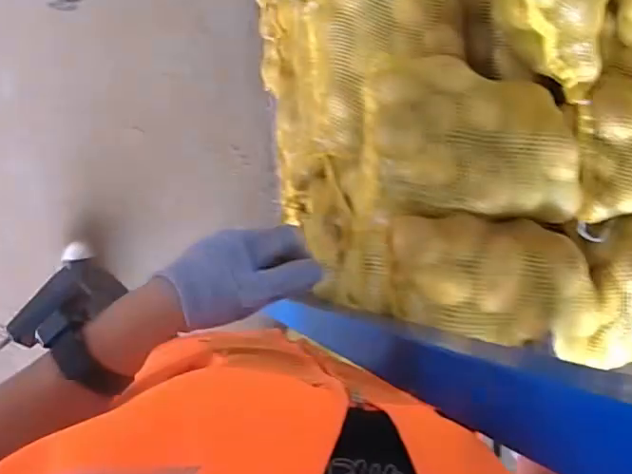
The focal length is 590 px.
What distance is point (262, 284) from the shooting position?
1.412 feet

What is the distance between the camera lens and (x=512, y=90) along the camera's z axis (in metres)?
0.65

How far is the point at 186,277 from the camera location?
42.0 centimetres

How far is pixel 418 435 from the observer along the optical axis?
0.29 metres

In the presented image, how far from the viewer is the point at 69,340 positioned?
395mm

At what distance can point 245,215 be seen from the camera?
58.39 inches

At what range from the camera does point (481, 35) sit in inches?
31.64
